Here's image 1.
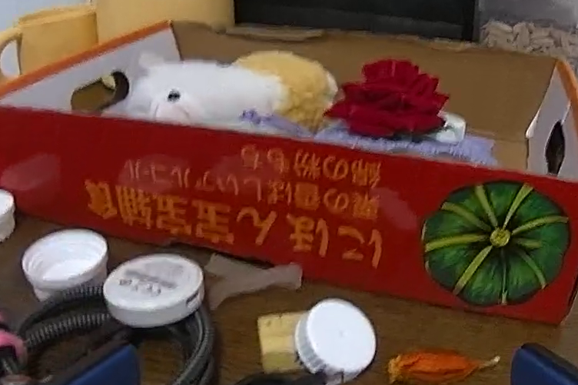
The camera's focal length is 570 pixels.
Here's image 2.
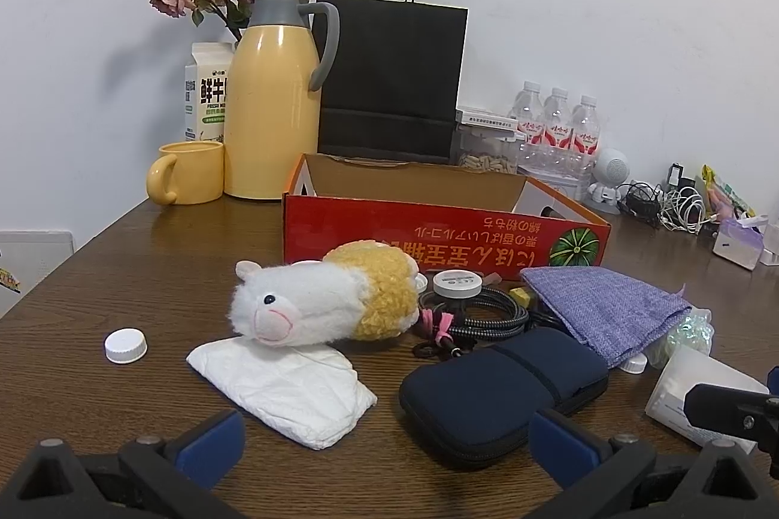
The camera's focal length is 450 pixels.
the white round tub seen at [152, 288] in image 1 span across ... 4.0 centimetres
